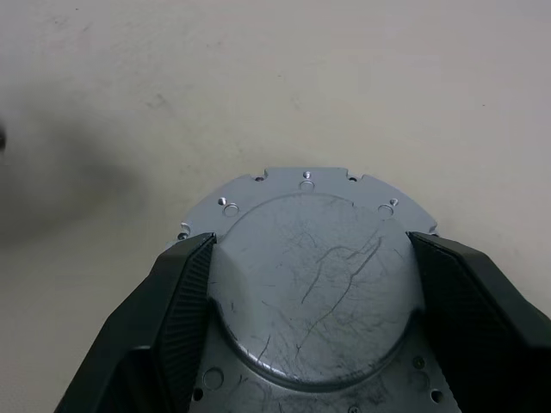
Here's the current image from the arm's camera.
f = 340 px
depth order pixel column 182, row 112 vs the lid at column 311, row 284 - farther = Pixel column 182, row 112.
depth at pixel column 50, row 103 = 15.5 centimeters.
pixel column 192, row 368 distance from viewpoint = 7.3 centimeters.
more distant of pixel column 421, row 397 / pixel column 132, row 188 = Pixel column 132, row 188.
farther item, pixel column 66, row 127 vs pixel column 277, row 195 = Pixel column 66, row 127.
